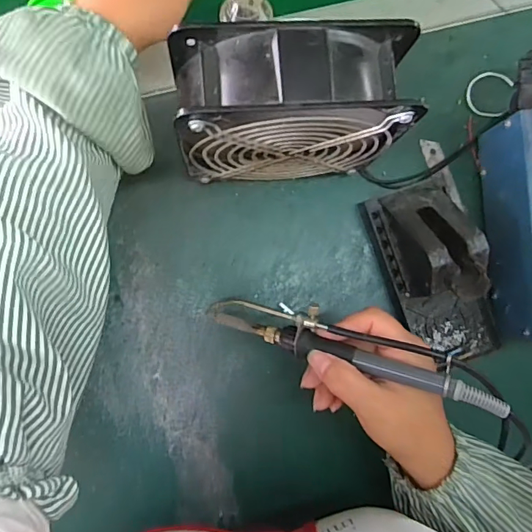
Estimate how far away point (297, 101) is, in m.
0.31
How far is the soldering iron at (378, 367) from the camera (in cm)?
31.9
